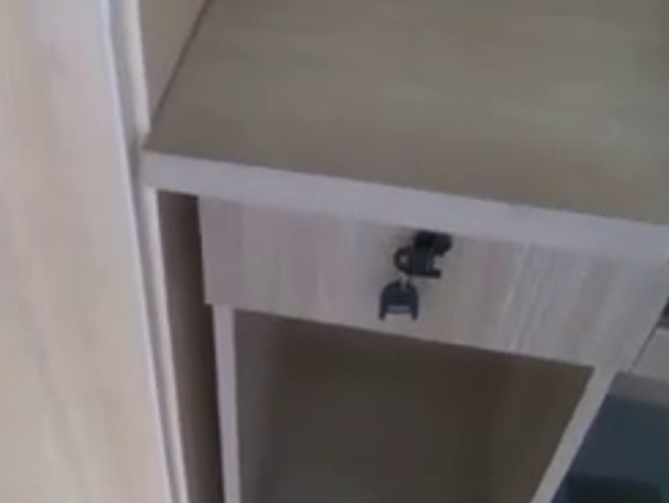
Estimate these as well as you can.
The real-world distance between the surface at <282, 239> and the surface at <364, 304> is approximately 0.075 m.
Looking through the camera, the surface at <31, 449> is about 0.765 m away.
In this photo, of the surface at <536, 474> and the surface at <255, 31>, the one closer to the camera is the surface at <255, 31>.
